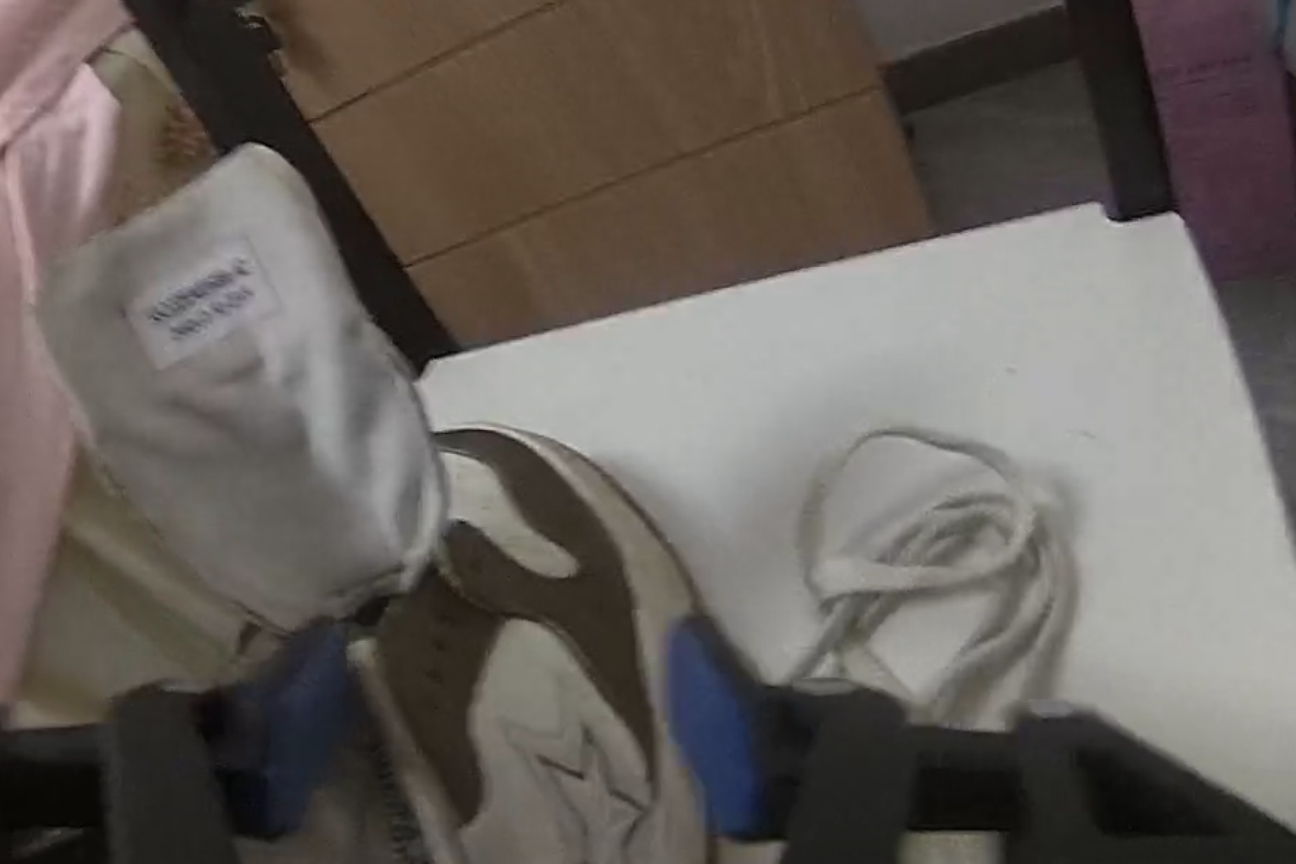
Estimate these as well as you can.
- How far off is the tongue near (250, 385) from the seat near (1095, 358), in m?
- roughly 0.234 m
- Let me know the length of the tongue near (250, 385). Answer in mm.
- Estimated 103 mm.
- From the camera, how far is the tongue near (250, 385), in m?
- I'd say 0.232 m.
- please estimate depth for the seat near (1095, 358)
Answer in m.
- 0.274 m, roughly.
